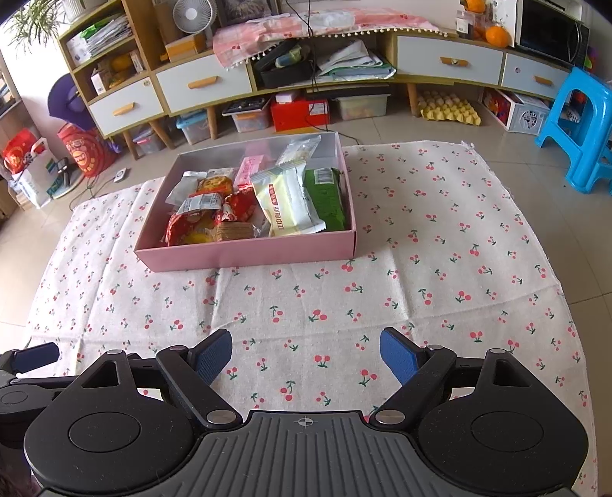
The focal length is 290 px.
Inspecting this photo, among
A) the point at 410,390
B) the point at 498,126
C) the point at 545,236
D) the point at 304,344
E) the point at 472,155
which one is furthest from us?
the point at 498,126

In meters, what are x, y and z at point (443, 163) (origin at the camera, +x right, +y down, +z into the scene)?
(0.202, -0.128, 0.380)

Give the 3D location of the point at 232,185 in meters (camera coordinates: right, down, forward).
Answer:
(-0.094, -0.082, 0.360)

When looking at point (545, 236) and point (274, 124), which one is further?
point (274, 124)

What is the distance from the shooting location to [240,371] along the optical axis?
0.793ft

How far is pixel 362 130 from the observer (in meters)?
1.04

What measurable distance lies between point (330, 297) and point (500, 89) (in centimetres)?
134.8

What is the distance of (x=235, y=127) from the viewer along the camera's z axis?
119.0 centimetres

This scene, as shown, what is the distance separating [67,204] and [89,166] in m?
0.23

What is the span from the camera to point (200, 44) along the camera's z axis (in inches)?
32.84

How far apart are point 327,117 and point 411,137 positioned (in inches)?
13.22

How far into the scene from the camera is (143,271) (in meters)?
0.33

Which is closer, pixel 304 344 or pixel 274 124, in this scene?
pixel 304 344

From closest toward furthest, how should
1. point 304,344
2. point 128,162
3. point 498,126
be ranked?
1. point 304,344
2. point 498,126
3. point 128,162

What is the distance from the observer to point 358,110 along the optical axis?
3.499 ft

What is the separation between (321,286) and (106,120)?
4.245ft

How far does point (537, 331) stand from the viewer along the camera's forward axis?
0.21m

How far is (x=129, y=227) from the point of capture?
1.273 feet

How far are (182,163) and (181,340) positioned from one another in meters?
0.28

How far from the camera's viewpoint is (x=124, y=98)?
0.91 m

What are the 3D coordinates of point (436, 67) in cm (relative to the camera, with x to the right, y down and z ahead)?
(48.9, -69.6, 85.4)

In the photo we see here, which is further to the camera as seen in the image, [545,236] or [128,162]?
[128,162]

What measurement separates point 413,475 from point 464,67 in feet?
4.08
